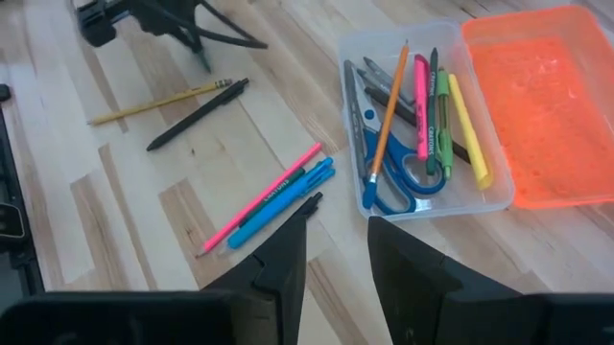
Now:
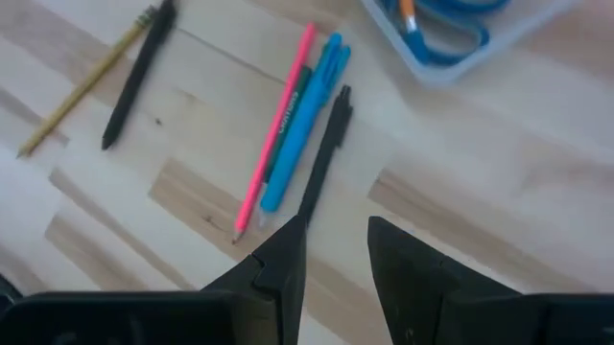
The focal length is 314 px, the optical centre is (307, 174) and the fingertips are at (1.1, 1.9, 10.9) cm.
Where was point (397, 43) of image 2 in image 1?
[360, 184]
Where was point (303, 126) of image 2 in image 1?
[281, 204]
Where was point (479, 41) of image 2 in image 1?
[408, 207]
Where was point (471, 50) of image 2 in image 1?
[401, 210]
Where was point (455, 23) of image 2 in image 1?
[399, 189]
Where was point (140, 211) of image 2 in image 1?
[146, 202]
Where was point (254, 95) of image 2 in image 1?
[262, 168]
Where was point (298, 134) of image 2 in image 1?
[275, 208]
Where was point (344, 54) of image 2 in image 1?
[330, 172]
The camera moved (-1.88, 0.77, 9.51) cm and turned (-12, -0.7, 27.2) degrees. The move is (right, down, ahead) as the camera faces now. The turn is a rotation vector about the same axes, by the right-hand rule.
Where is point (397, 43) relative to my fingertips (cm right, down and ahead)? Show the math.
Same point in image 1: (360, 184)
Lens distortion: small
Corrected for the turn = (360, 184) rotated by (12, 0.7, -27.2) degrees = (348, 93)
Shift in y = 93 - 43 = 50 px
Pixels from centre = 93 - 174 = -81 px
Depth = (focal length * move down - pixels from centre * move ahead) / shift = (314 * 0.77 - (-81) * 9.51) / 50 = (241.78 - (-770.31)) / 50 = 1012.09 / 50 = 20.2 cm
Right of the camera = (x - centre x) * depth / focal length = (397 - 307) * 20.2 / 314 = 5.8 cm
Down from the camera = (y - centre y) * depth / focal length = (43 - 174) * 20.2 / 314 = -8.4 cm
Offset = (right, down, depth) - fingertips = (5.8, -8.4, 20.2) - (1.1, 1.9, 10.9) = (4.7, -10.3, 9.3) cm
Is that point where the fingertips would close? no
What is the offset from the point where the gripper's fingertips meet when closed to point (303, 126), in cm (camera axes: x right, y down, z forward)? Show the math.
Same point in image 1: (281, 204)
Lens distortion: small, but the shift is too small to rely on once the turn is undone
Estimated depth ≈ 21.6 cm
Right of the camera = (x - centre x) * depth / focal length = (303 - 307) * 21.6 / 314 = -0.3 cm
Down from the camera = (y - centre y) * depth / focal length = (126 - 174) * 21.6 / 314 = -3.3 cm
Offset = (right, down, depth) - fingertips = (-0.3, -3.3, 21.6) - (1.1, 1.9, 10.9) = (-1.4, -5.2, 10.7) cm
Is that point where the fingertips would close? no
